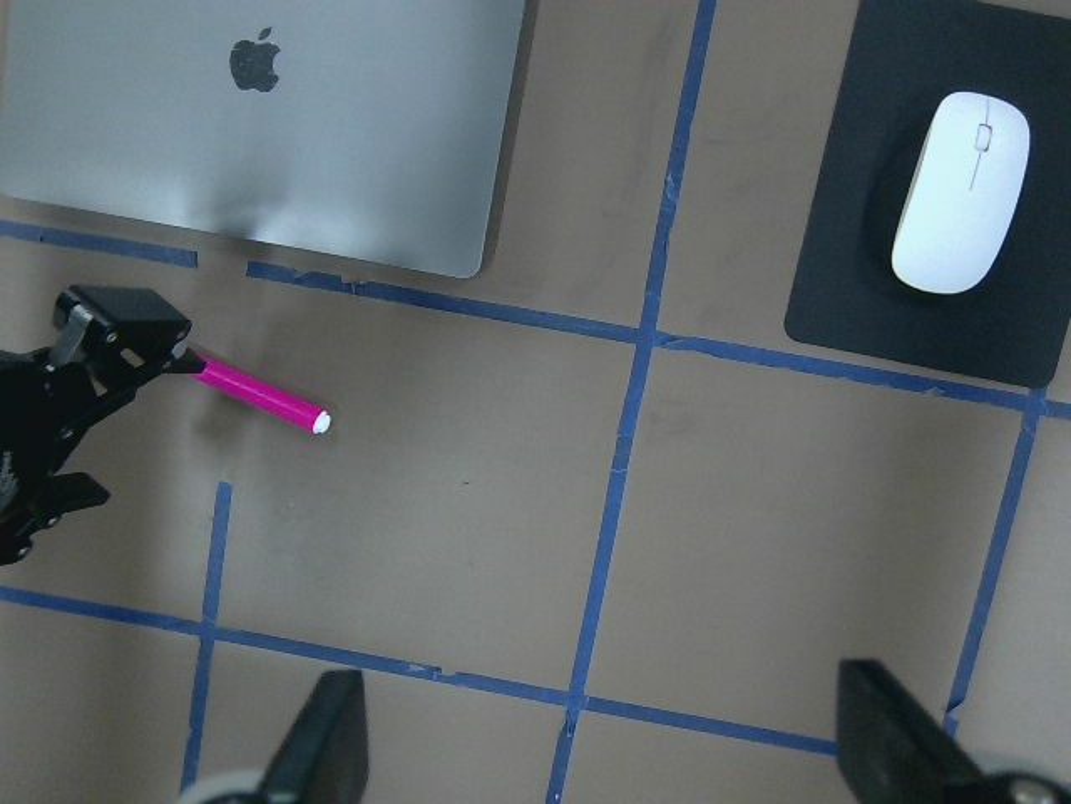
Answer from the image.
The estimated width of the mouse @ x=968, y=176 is 6.0 centimetres.
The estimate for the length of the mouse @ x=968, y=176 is 11.2 centimetres.
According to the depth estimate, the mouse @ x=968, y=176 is 43.0 centimetres from the camera.
